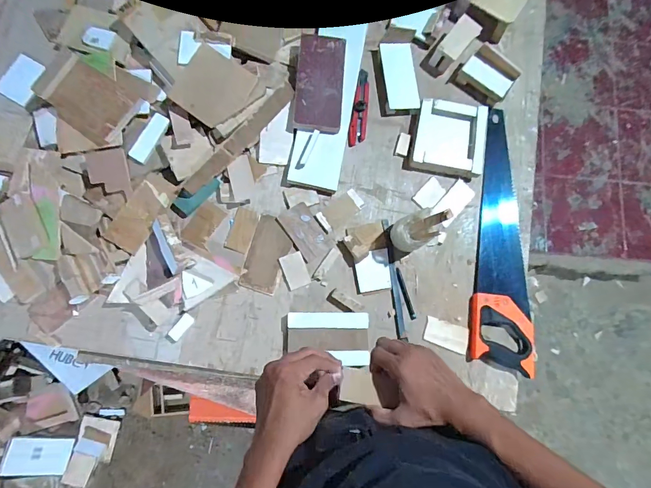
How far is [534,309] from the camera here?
1.386 metres

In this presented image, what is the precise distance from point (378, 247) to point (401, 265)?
57mm

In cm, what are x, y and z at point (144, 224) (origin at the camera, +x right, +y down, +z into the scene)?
(-32.4, -3.5, 66.1)

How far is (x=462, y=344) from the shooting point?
2.277 feet

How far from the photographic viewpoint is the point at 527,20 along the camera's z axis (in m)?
0.781

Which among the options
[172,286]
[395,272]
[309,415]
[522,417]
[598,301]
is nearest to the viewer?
[309,415]

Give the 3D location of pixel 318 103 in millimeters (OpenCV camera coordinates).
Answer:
(-13, -267, 702)

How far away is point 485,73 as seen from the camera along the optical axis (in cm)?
73.3

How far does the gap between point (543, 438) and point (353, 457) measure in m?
1.268

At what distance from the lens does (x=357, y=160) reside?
73.3cm

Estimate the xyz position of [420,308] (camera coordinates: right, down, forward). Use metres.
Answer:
(0.181, 0.123, 0.701)

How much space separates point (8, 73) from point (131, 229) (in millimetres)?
395

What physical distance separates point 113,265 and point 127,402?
0.880 m

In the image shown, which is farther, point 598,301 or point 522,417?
point 598,301

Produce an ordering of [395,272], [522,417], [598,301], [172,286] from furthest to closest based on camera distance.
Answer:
[598,301] > [522,417] > [395,272] > [172,286]

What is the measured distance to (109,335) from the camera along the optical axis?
2.129 ft

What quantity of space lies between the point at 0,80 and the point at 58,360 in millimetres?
835

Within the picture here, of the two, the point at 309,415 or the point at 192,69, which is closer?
the point at 309,415

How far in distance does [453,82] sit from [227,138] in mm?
478

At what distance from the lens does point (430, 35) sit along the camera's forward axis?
752 mm

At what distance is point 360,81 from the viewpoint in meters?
0.747

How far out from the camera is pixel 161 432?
4.181 feet
